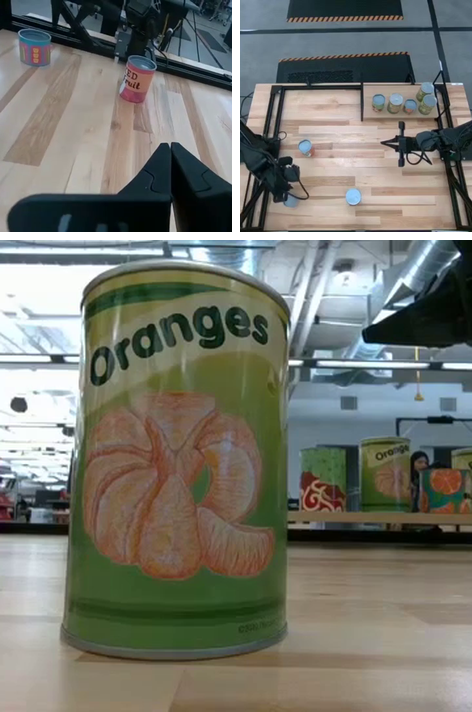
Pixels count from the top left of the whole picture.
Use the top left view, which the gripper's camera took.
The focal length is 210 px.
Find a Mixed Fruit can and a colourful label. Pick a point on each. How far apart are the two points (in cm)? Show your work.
Mixed Fruit can: pixel (138, 79), depth ≈ 43.2 cm
Colourful label: pixel (35, 49), depth ≈ 43.9 cm
Difference across the image ≈ 22.9 cm
Depth difference = 43.9 - 43.2 = 0.7 cm
Straight-line distance = √(difference across the image² + depth difference²) = √(22.9² + 0.7²) = 22.9 cm
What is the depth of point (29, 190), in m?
0.254
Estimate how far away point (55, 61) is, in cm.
50.1
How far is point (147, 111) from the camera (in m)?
0.459
